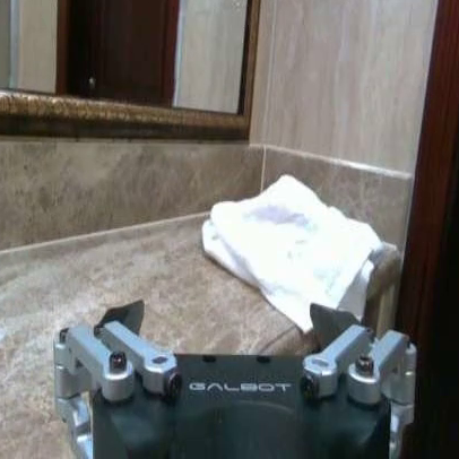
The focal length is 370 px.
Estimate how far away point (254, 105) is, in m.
0.947
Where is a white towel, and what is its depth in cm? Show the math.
Location: (291, 244)
Opposite edges: (239, 201), (365, 301)
Span in the image = sqrt((365 - 239)**2 + (301 - 201)**2) = 161 px
Actual span ~ 21.2 cm
Depth = focal length * actual span / span in the image = 370 * 21.2 / 161 = 48.7 cm
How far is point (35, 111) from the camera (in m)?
0.511
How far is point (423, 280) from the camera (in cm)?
72.7
